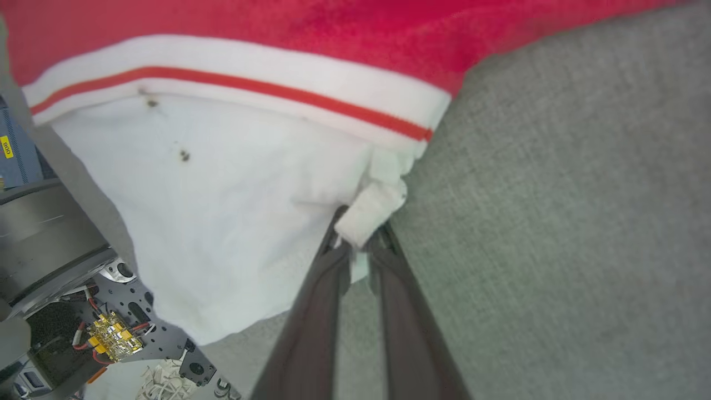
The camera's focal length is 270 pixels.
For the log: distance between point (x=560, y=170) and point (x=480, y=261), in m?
around 0.039 metres
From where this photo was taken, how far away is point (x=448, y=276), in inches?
around 3.9 inches
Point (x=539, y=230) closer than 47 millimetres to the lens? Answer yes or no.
no
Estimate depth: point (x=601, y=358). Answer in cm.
around 10.3 centimetres
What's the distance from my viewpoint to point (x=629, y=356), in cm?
around 10.1 centimetres
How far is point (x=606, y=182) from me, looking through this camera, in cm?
around 8.2 centimetres
